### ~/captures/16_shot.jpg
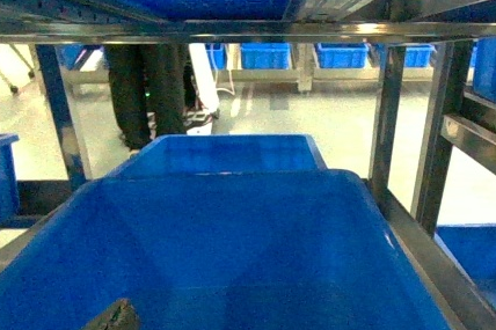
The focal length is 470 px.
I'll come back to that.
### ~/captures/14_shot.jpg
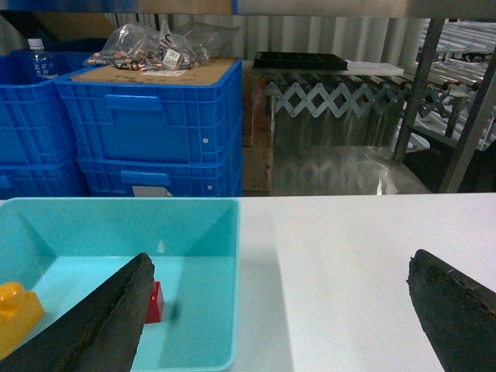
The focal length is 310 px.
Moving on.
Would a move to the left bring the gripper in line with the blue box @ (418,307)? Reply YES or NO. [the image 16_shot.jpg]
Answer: NO
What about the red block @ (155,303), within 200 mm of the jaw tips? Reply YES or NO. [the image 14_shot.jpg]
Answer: NO
